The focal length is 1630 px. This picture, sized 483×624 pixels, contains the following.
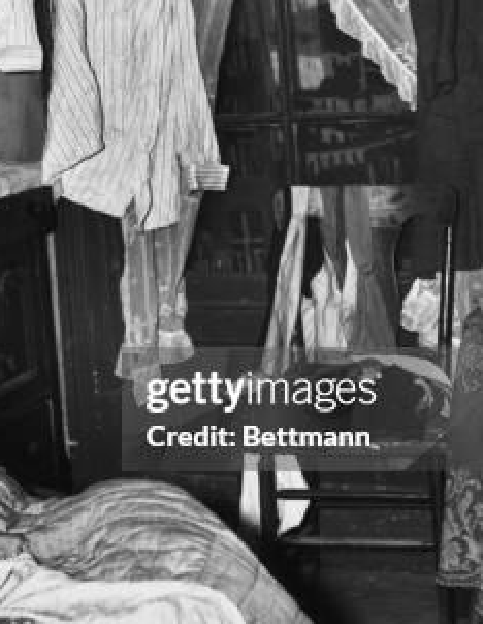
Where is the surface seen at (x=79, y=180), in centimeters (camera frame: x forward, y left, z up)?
(462, 46, 37)

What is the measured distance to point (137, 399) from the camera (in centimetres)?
493

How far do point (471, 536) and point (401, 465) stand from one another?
0.74 meters

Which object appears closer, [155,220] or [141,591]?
[141,591]

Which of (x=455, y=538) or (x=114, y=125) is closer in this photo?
(x=455, y=538)

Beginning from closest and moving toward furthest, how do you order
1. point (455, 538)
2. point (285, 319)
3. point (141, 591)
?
1. point (141, 591)
2. point (455, 538)
3. point (285, 319)

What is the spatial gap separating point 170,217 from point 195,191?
127mm

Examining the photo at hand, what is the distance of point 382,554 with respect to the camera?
4559 millimetres

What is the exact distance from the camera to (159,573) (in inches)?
100

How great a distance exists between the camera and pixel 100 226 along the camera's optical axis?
488cm

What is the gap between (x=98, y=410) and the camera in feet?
16.5

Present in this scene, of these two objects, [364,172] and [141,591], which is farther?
[364,172]

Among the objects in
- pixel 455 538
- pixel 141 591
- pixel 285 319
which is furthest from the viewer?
pixel 285 319

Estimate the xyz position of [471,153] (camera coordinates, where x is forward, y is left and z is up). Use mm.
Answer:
(4272, -601, 413)

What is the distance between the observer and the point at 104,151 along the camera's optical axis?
463 cm

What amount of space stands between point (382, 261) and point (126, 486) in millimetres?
1616

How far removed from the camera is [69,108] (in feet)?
14.8

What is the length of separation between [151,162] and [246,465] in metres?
0.98

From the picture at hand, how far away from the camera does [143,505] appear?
2.80m

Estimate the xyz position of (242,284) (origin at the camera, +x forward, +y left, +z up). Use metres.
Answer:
(4.86, 0.00, 0.08)

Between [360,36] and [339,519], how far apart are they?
1383 mm

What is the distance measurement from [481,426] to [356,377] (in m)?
0.65

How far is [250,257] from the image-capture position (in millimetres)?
4857
